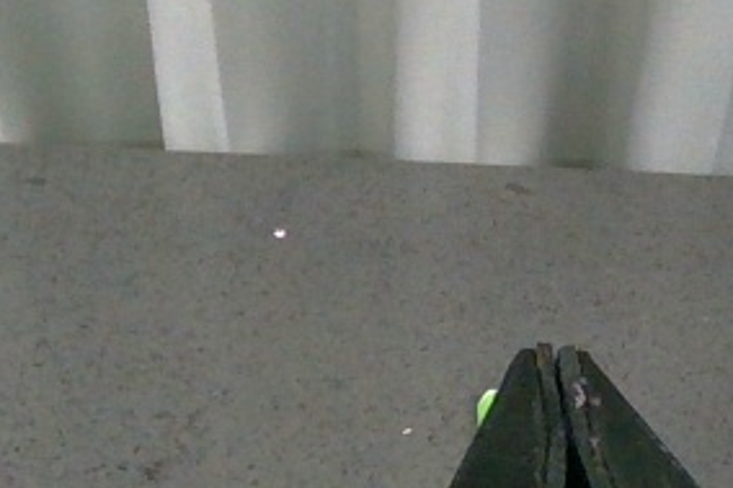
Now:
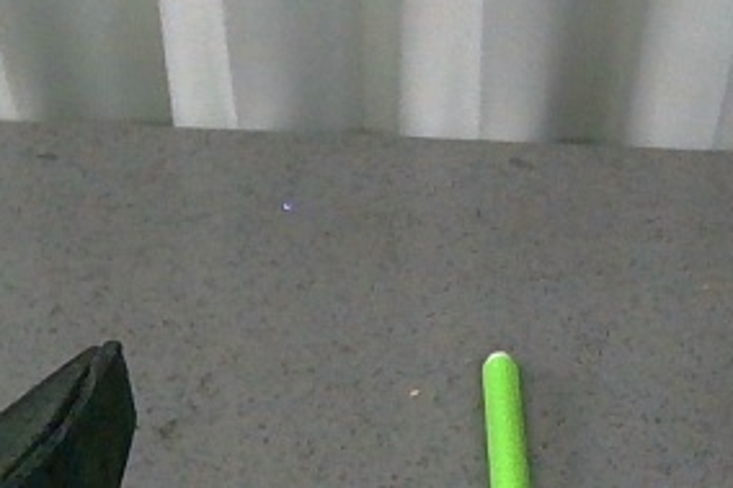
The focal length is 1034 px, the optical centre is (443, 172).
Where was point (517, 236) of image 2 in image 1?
[514, 264]
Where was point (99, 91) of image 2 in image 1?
[89, 112]
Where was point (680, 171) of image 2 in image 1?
[679, 196]
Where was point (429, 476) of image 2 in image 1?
out of view
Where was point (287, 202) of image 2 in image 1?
[279, 229]
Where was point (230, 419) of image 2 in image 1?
[219, 459]
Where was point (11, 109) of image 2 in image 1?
out of view
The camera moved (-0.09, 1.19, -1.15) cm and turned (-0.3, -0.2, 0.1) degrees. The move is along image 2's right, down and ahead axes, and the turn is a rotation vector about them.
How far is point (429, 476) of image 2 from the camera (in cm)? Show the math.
Same point in image 1: out of view, so can't triangulate
Depth: about 42.3 cm
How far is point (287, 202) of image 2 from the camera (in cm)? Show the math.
Same point in image 1: (279, 229)
Lens distortion: small
Without the rotation = (279, 229) rotated by (0.3, 0.2, -0.1) degrees = (283, 224)
Disparity in y = 224 - 202 = 22 px
Pixels from centre = 224 - 172 = 52 px
Depth = (focal length * move down - pixels from centre * move ahead) / disparity = (1034 * 1.19 - 52 * (-1.15)) / 22 = (1230.46 - (-59.8)) / 22 = 1290.26 / 22 = 58.6 cm
